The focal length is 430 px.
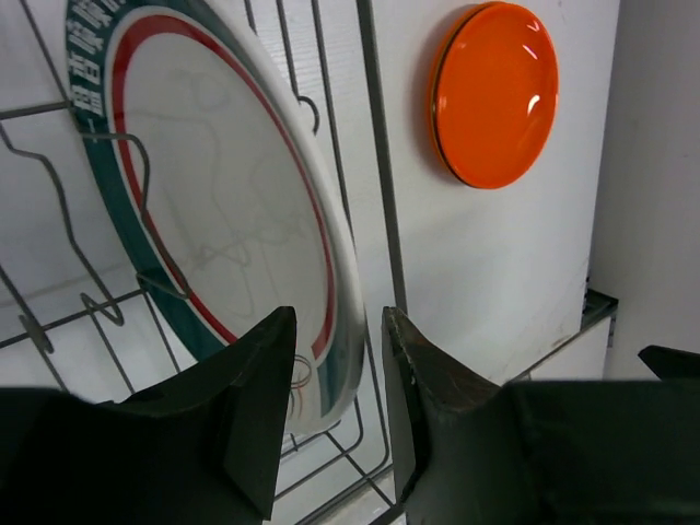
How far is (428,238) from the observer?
1.328 feet

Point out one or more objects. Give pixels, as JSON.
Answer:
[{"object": "patterned plate", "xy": [230, 219]}]

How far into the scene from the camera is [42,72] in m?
0.214

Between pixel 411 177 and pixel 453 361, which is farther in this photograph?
pixel 411 177

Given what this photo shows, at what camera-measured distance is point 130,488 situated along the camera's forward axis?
48mm

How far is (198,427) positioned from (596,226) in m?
0.712

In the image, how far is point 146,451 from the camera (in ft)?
0.165

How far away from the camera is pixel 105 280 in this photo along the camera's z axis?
26.1cm

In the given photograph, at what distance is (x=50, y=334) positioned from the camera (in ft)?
0.835

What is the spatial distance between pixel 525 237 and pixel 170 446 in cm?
49.3

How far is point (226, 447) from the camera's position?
7.1 centimetres

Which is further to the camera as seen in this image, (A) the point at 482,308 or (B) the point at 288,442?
(A) the point at 482,308

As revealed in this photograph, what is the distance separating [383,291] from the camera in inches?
15.59

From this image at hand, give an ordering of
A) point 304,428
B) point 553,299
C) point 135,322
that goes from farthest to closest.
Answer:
point 553,299 > point 135,322 > point 304,428

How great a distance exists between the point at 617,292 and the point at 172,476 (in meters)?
0.746

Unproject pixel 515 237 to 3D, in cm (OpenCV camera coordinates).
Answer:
(18.4, -3.4, 48.1)

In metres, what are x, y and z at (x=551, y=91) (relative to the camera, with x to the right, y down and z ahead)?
(0.186, -0.166, 0.397)

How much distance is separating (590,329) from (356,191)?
1.658 ft
